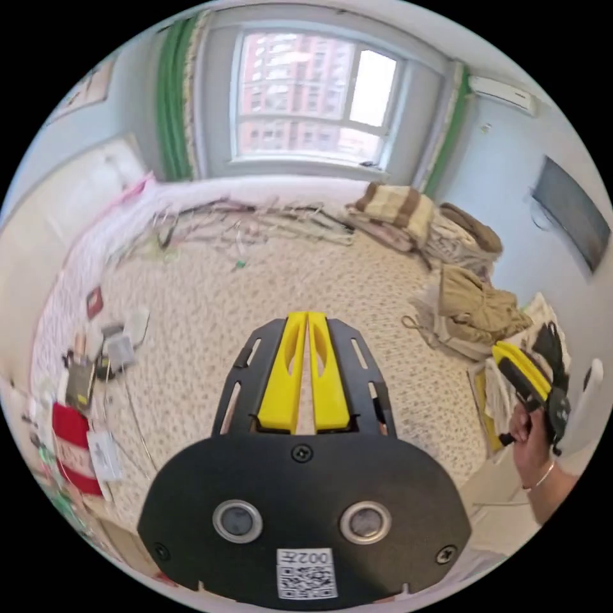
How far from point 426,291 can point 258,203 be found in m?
0.836

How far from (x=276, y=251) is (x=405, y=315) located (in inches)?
19.13

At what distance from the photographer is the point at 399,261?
680 mm

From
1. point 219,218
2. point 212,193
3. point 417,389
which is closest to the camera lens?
point 417,389

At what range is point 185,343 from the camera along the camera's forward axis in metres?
0.388

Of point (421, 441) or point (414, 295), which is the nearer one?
point (421, 441)

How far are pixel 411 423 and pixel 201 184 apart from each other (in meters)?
1.679

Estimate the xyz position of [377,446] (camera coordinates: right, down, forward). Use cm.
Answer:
(2.2, 4.4, 4.7)

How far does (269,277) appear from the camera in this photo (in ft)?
1.799

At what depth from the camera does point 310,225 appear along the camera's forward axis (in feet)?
2.353

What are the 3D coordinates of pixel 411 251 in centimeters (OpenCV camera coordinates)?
(48.0, -28.9, 74.0)

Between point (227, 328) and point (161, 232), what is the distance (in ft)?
2.083

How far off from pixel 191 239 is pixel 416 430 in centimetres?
98.0

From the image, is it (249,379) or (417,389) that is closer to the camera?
(249,379)

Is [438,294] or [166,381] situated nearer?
[166,381]

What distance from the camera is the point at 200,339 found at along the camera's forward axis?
15.86 inches

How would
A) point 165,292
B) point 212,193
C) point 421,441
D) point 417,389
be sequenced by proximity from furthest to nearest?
point 212,193 → point 165,292 → point 417,389 → point 421,441

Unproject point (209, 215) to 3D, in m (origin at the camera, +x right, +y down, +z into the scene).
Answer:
(-0.482, -0.467, 0.713)

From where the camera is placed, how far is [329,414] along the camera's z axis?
64 mm

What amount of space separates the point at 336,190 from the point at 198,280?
3.301 feet

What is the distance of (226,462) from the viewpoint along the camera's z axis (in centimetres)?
4.1

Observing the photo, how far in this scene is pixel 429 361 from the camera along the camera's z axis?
1.422ft

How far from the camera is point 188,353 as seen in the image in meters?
0.375
